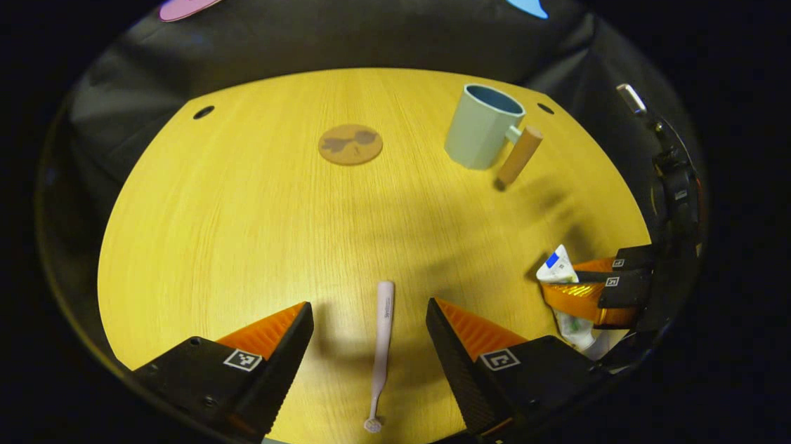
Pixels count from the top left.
how wide the brown coaster at (x=350, y=144) is? (in inches) Answer: 3.3
Which sits in front relative to the camera, the brown coaster at (x=350, y=144) or the toothbrush at (x=385, y=287)? Answer: toothbrush
Depth estimate for the cup at (x=487, y=115), please. (in inches) Answer: 7.6
